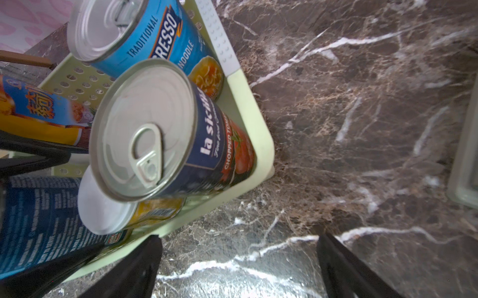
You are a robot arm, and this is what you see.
<question>Give the two-axis move, ignoring depth, that centers the gripper on the dark can at column 170, row 148.</question>
<answer>1.3 in to the left and 2.0 in up in the gripper frame.</answer>
<question>Could you tell me the side and height adjustment to line the gripper up with the pale green basket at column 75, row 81?</question>
<answer>8.3 in to the left and 2.6 in up.</answer>
<question>Is the gripper currently to the right of the blue soup can at column 43, row 231, so that it must move left? Yes or no?</question>
<answer>yes</answer>
<question>Compute the distance along the gripper's forward axis from the finger tips to the dark can at column 170, row 148.</question>
<answer>About 0.4 in along the axis.</answer>
<question>Tool tip moves 3 in along its heading. Still short of the blue soup can at column 43, row 231 afterwards? Yes or no?</question>
<answer>no</answer>
<question>How far should I advance the hand so its fingertips are level with the pale green basket?</question>
<answer>Looks like 6.5 in.</answer>
